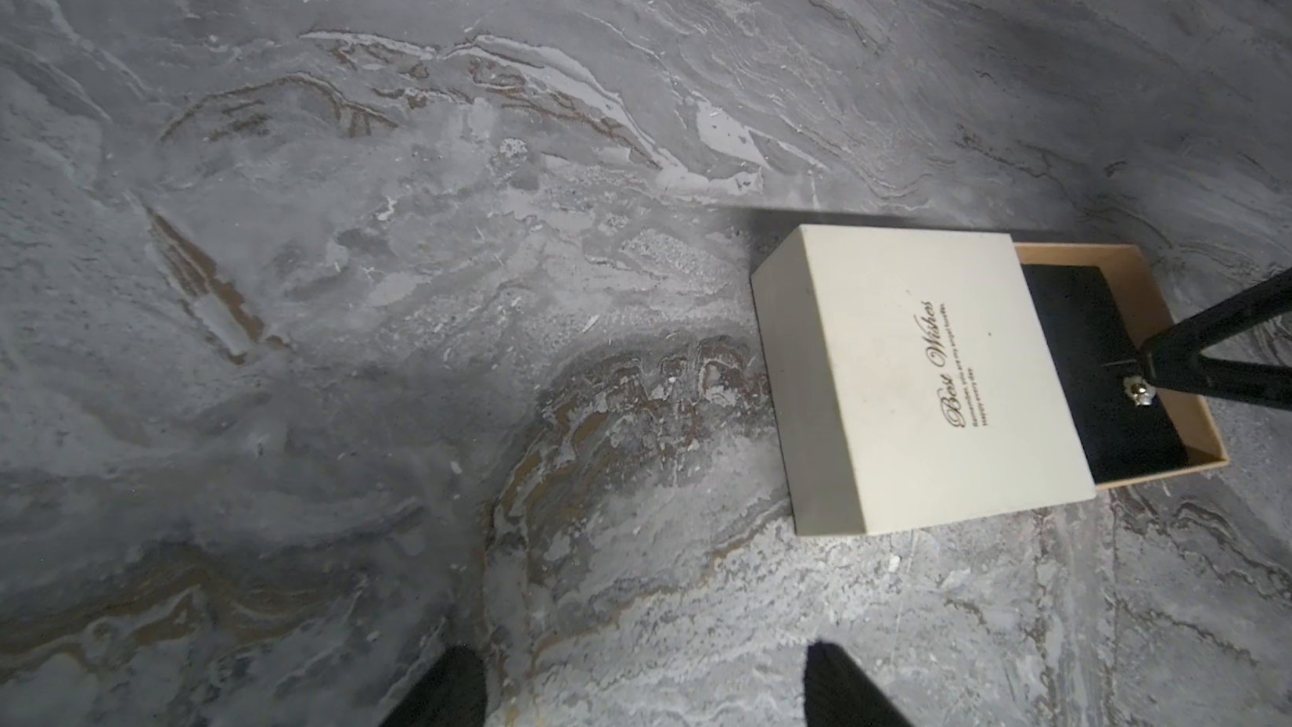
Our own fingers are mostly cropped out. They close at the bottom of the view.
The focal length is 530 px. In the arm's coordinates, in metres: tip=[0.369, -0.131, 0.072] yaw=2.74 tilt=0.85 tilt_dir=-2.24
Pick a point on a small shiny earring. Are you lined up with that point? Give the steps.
Small shiny earring: at (1134, 392)
Where the gripper would land, going straight down: (587, 643)
Gap right in the image: about 0.209 m
Gap up in the image: about 0.080 m
Image right, in the arm's axes = (cos(yaw), sin(yaw)) = (cos(2.74), sin(2.74)) = (-0.920, 0.391)
Image up, in the arm's axes = (-sin(yaw), cos(yaw)) = (-0.391, -0.920)
Move = gap right * image right + gap up * image up = 0.209 * (-0.920, 0.391) + 0.080 * (-0.391, -0.920) = (-0.224, 0.008) m
Target = tip + move = (0.369, -0.131) + (-0.224, 0.008) = (0.145, -0.123) m
Length of the move = sqrt((-0.224)^2 + 0.008^2) = 0.224 m
Lined up (within 0.02 m)? 0.224 >= 0.02, so no
